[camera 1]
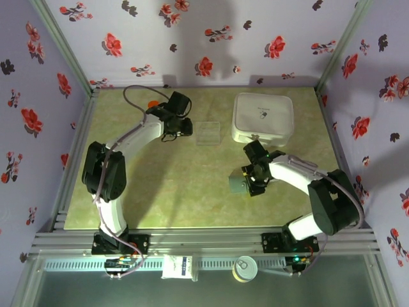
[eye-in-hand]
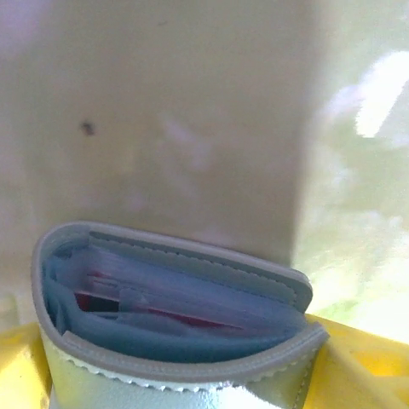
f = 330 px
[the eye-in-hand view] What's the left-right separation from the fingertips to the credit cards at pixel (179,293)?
0.2 cm to the right

